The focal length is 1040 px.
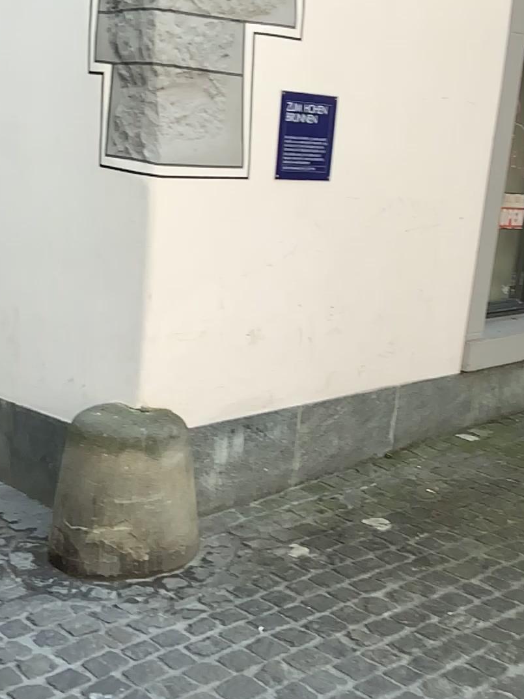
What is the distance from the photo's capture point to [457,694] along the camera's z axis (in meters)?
2.50

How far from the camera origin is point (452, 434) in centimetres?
459

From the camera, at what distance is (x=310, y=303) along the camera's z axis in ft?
12.4

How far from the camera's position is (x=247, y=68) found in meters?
3.36

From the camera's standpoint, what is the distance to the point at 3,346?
400cm

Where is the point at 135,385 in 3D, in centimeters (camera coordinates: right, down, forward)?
(-40, 12, 330)

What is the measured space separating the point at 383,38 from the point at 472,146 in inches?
27.8

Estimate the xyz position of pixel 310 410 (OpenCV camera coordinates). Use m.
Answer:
(0.18, 0.23, 3.91)

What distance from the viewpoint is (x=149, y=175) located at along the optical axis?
124 inches

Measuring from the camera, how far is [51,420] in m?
3.72

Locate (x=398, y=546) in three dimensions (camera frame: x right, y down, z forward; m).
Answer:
(0.45, 0.65, 3.40)

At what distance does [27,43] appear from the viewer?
365 centimetres

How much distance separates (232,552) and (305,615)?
484 mm

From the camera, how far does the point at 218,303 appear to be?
3458 millimetres

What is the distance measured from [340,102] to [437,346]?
1.22m
